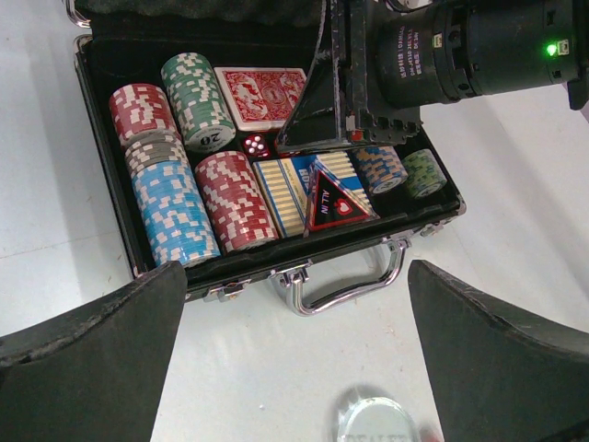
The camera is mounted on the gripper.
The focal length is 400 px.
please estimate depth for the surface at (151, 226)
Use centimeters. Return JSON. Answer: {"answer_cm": 24.1}
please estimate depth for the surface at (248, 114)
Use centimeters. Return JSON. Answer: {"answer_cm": 32.7}
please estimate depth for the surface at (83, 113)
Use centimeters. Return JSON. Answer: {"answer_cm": 29.8}
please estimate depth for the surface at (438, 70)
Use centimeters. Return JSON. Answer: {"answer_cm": 22.2}
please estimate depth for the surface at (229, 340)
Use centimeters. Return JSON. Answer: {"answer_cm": 26.7}
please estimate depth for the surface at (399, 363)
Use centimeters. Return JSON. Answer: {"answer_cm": 31.2}
